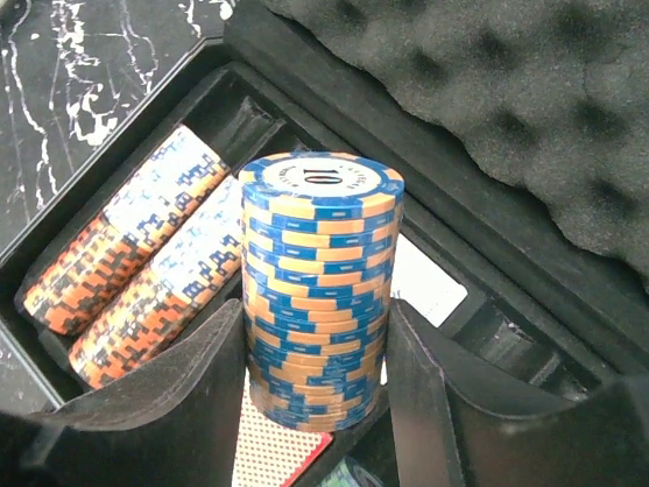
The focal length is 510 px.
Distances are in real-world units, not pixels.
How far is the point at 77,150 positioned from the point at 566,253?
1.028 ft

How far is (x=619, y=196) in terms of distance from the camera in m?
0.209

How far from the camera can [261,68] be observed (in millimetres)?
276

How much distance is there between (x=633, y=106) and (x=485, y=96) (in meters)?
0.060

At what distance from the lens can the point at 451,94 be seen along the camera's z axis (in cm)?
23.5

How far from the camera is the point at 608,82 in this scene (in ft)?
0.622

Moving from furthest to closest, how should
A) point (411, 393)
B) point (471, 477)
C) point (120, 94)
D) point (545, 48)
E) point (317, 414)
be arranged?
point (120, 94) → point (545, 48) → point (317, 414) → point (411, 393) → point (471, 477)

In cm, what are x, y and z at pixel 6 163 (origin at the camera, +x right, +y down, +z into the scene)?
(-22.7, -5.7, 35.8)

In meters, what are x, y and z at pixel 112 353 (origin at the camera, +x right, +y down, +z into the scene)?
(-0.113, 0.058, 0.267)

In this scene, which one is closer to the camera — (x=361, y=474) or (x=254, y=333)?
(x=254, y=333)

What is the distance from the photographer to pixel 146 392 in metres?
0.081

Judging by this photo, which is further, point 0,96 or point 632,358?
point 0,96

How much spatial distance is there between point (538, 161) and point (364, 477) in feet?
0.552

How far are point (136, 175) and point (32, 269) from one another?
8.7cm

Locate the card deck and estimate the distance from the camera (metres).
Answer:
[267, 463], 0.259 metres

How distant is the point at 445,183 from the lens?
0.233m

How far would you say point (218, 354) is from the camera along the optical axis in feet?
0.346

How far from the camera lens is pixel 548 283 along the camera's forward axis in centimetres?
22.1
